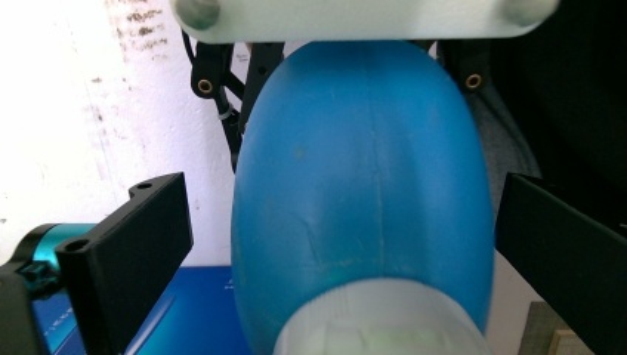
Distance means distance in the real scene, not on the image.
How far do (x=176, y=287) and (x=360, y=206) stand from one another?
11.05 inches

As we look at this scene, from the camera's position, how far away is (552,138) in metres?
0.31

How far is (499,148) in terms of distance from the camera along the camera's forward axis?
36.3 centimetres

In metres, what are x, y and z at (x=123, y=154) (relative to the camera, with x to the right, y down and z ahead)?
(-0.173, -0.021, 0.289)

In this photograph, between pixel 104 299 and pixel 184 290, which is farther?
pixel 184 290

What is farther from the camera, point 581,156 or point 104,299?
point 581,156

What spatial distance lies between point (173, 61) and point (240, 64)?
2.18 inches

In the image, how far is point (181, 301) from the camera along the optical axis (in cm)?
27.5

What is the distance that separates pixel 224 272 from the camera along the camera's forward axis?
0.31 m

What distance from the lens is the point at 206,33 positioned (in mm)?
62

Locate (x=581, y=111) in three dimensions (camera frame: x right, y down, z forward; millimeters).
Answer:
(236, -58, 281)

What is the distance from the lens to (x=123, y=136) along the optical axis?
0.28 meters

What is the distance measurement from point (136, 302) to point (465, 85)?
0.418ft

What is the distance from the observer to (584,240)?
0.07 m

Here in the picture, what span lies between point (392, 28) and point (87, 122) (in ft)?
1.00

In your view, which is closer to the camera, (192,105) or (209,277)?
(192,105)

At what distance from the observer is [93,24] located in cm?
25.6

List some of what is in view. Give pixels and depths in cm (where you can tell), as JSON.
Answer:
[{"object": "blue shoulder", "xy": [363, 184], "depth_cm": 6.3}, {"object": "white cap", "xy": [380, 327]}]
